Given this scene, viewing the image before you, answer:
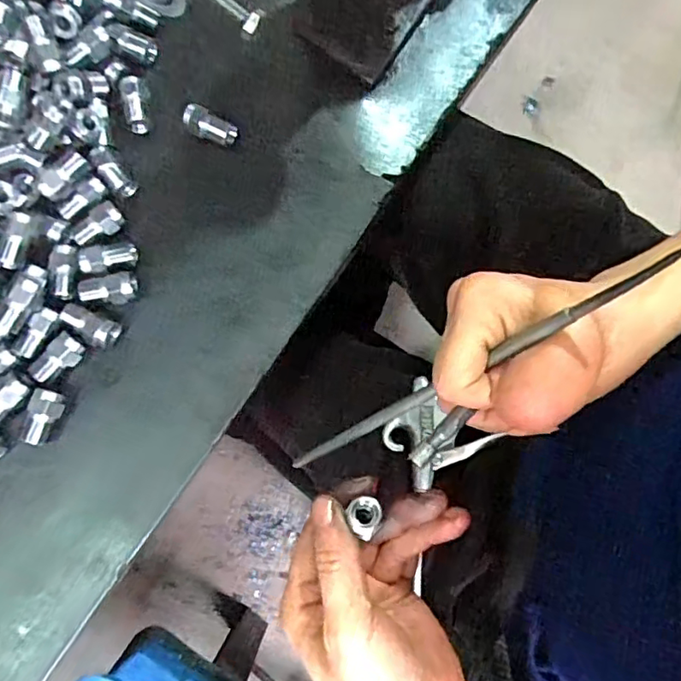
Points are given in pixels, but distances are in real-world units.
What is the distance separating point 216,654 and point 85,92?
2.585 feet

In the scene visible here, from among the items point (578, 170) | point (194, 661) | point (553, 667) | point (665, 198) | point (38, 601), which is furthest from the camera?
point (665, 198)

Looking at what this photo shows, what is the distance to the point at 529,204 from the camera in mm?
408

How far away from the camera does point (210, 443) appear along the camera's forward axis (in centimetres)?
31.9

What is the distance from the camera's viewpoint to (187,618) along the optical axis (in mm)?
857

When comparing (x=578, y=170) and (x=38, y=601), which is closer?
(x=38, y=601)

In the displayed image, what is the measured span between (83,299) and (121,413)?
0.215 feet

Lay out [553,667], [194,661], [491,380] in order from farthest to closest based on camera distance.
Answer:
1. [194,661]
2. [553,667]
3. [491,380]

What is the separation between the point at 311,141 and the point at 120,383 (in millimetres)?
178

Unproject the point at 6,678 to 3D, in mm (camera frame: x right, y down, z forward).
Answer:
(-171, 173, 295)

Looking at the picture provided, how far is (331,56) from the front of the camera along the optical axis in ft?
1.129

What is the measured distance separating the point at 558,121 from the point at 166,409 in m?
0.948

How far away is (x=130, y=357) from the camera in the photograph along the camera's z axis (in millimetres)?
321

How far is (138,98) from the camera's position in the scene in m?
0.332

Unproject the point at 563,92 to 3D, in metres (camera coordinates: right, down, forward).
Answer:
(0.386, -0.429, 0.998)

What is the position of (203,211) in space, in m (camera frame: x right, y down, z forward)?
(-0.082, -0.077, 0.344)

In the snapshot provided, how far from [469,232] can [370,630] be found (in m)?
0.280

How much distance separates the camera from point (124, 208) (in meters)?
0.330

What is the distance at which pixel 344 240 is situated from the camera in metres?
0.336

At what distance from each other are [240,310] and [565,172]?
26.3 centimetres

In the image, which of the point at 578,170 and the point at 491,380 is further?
the point at 578,170

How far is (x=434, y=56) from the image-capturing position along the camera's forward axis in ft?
1.175

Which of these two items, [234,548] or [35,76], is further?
[234,548]
